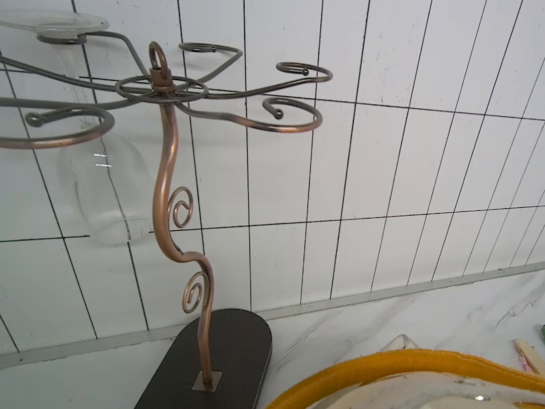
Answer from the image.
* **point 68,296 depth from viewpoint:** 470 millimetres
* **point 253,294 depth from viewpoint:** 518 millimetres
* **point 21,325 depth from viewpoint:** 476 millimetres
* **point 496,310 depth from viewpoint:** 505 millimetres
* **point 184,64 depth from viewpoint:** 375 millimetres
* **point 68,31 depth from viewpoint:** 333 millimetres
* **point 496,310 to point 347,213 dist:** 325 millimetres
